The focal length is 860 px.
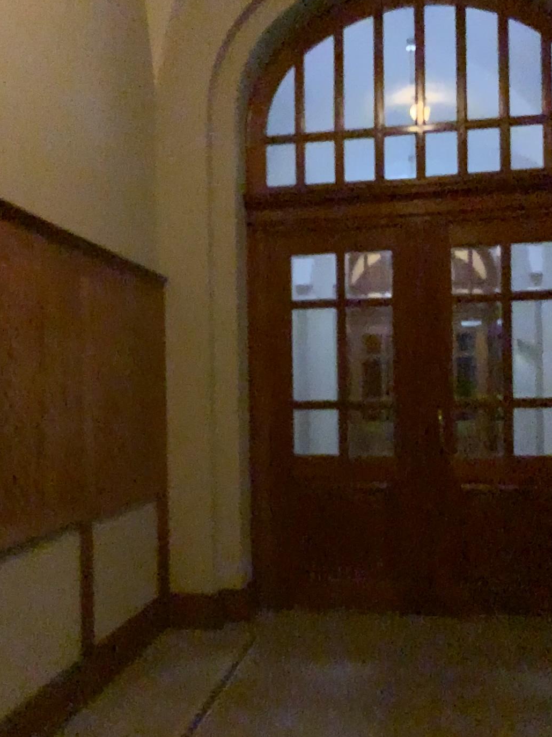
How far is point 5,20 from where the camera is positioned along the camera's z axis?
3.55 metres

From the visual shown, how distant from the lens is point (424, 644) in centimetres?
498

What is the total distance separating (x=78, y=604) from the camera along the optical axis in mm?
4156

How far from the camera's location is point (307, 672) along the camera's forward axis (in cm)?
445

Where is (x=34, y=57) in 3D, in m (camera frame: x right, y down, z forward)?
(-1.07, -1.38, 3.83)

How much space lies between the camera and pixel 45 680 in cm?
373

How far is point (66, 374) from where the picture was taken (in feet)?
13.2

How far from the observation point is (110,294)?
461cm

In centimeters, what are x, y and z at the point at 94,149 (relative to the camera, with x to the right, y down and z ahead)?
(-97, -116, 459)

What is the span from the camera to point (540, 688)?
167 inches

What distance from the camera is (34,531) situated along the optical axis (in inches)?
144
